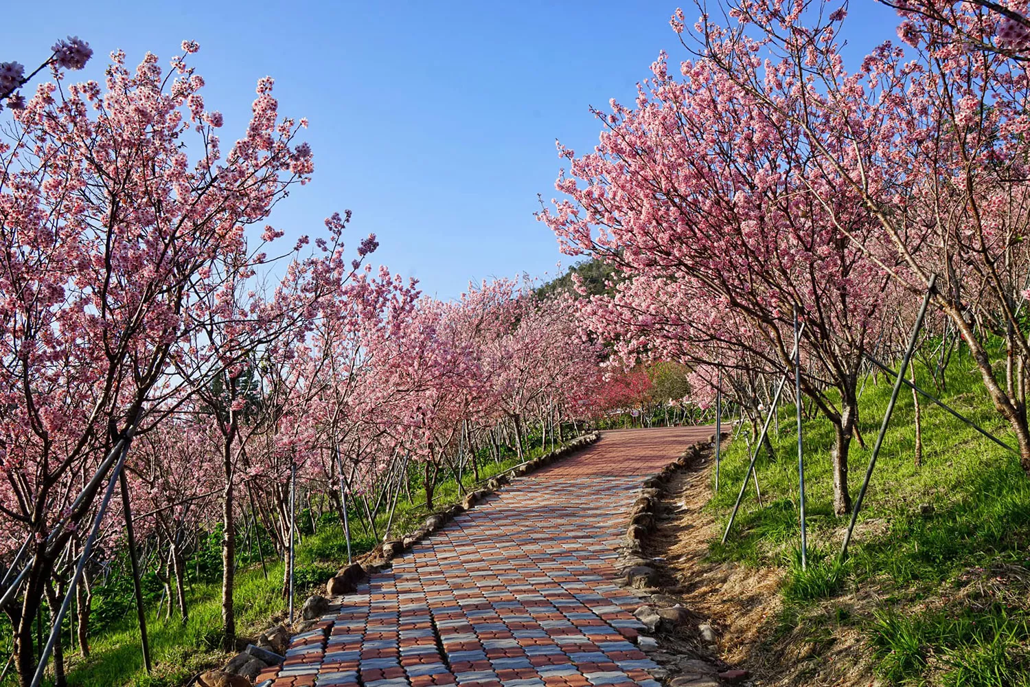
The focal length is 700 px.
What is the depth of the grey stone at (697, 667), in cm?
461.7
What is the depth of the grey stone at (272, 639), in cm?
544.1
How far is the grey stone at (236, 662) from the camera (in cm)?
498.8
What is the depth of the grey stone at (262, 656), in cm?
509.8
